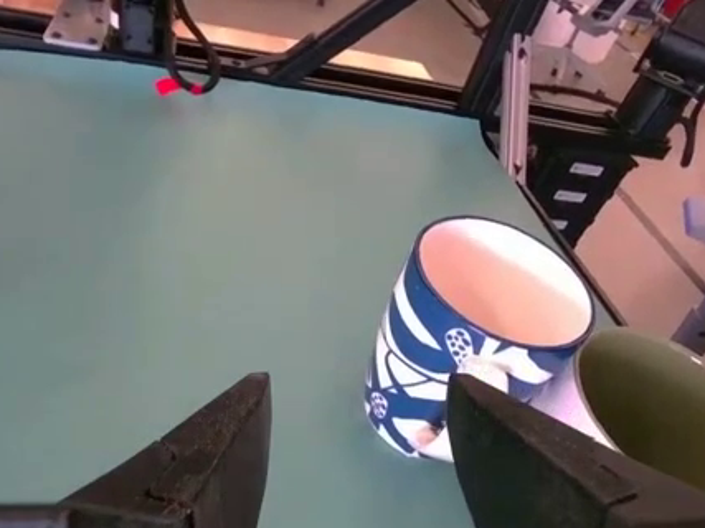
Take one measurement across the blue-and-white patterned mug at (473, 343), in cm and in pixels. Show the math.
Actual span ≈ 12.2 cm
Endpoints: (417, 456), (527, 235)
Apparent span = √((527 - 417)² + (456 - 235)²) = 247 px
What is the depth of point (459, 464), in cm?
9.8
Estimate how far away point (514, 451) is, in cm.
7.8
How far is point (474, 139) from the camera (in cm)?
57.7
